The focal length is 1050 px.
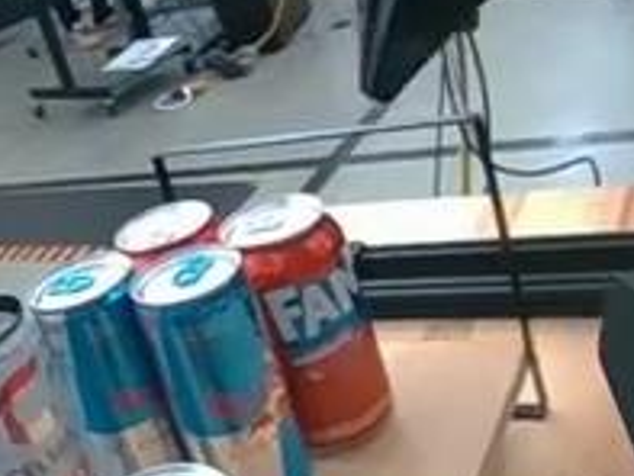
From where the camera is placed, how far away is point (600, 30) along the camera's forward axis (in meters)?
3.773

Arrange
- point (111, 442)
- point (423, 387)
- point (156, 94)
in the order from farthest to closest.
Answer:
point (156, 94) > point (423, 387) > point (111, 442)

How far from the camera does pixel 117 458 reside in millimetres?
503

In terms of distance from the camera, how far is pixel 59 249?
3.210 meters

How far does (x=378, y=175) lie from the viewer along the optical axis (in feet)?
10.115

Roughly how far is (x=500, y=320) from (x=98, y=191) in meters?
3.006

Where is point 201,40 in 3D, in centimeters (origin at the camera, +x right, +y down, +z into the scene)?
(-53.9, -90.6, 470.1)

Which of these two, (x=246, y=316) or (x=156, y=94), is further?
(x=156, y=94)

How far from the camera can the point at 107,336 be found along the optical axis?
0.475 metres

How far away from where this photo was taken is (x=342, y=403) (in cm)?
53.6

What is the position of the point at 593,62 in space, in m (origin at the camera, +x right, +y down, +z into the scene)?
(0.877, -0.575, 3.504)

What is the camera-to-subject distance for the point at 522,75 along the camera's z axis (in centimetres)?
357.7

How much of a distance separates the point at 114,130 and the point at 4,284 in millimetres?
1189

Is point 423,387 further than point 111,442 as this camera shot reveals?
Yes

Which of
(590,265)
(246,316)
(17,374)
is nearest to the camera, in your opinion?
(17,374)

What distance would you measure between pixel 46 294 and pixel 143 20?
4402mm

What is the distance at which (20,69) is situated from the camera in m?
5.369

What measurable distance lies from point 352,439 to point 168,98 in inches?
153.61

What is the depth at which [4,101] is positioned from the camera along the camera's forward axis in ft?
16.309

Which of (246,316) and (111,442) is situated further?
(111,442)

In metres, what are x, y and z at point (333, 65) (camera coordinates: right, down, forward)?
(0.050, -0.679, 4.114)

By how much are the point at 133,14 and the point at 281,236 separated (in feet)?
14.301

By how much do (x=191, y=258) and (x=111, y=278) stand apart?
3.9cm
